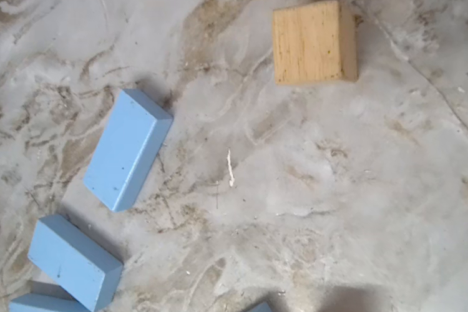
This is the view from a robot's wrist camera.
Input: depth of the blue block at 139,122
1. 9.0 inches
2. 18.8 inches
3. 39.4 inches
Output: 1. 9.0 inches
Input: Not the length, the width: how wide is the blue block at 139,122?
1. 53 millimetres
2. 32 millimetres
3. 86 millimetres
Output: 2. 32 millimetres
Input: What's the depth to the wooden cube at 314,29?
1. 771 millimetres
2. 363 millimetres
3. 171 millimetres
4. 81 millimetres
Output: 3. 171 millimetres
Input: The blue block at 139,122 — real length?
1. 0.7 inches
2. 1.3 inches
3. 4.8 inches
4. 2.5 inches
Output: 4. 2.5 inches
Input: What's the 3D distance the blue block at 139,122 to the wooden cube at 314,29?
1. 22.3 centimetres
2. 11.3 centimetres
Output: 2. 11.3 centimetres
